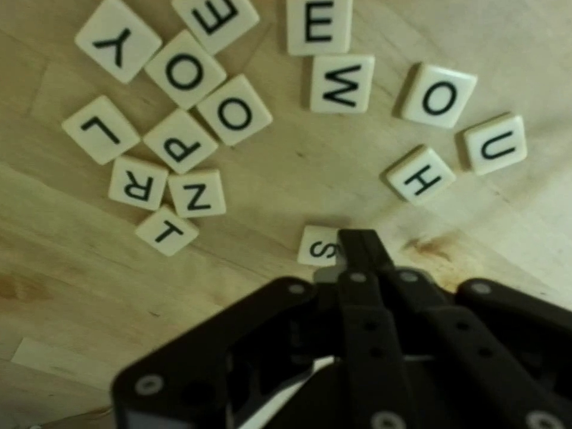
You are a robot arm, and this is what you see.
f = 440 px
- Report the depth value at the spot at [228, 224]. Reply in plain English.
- Along the camera's viewing axis, the spot at [228, 224] is 174 mm out.
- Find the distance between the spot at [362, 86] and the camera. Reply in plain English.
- The distance from the camera to the spot at [362, 86] comes out to 138 mm.
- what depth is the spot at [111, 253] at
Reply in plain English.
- Looking through the camera, the spot at [111, 253] is about 181 mm away.
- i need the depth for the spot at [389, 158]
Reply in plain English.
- From the look of it, the spot at [389, 158] is 160 mm from the camera.
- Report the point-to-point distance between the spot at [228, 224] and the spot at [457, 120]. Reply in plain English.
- Straight-line distance, the spot at [228, 224] to the spot at [457, 120]: 92 mm.
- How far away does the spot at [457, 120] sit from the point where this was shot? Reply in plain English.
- The distance from the camera to the spot at [457, 120] is 152 mm.
